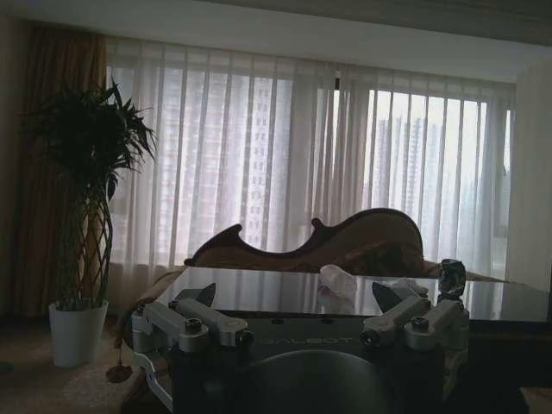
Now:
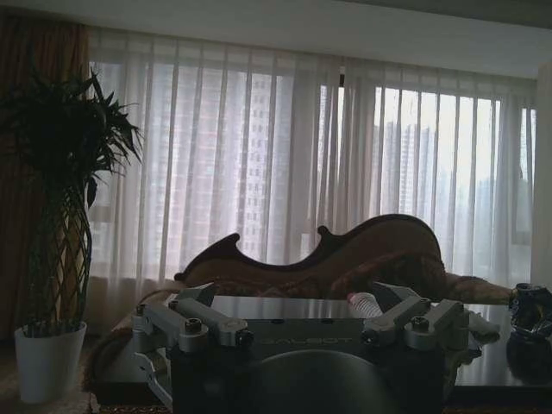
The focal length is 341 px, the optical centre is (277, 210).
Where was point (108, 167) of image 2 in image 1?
[127, 165]
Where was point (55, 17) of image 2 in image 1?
[77, 28]
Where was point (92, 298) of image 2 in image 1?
[109, 282]
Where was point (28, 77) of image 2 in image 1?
[53, 82]
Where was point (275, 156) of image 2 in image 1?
[275, 154]
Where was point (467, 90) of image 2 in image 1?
[455, 93]
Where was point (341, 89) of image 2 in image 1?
[336, 92]
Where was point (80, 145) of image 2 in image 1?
[103, 146]
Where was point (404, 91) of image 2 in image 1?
[395, 94]
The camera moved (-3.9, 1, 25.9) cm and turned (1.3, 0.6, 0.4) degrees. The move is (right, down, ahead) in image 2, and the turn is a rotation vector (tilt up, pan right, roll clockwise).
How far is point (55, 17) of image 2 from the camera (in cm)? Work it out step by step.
Same point in image 1: (77, 28)
Lens distortion: small
Corrected for the turn = (77, 28) rotated by (-1.3, -0.6, -0.4) degrees = (73, 38)
Shift in y = 38 - 17 = 21 px
Pixels from centre = 38 - 210 = -172 px
Depth = (focal length * move down - pixels from centre * move ahead) / shift = (341 * 1 - (-172) * 25.9) / 21 = (341 - (-4454.8)) / 21 = 4795.8 / 21 = 228.4 cm
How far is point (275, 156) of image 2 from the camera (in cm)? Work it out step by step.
Same point in image 1: (275, 154)
Lens distortion: small
Corrected for the turn = (275, 154) rotated by (-1.3, -0.6, -0.4) degrees = (271, 162)
Shift in y = 162 - 156 = 6 px, too small to triangulate
Depth ~ 270.7 cm
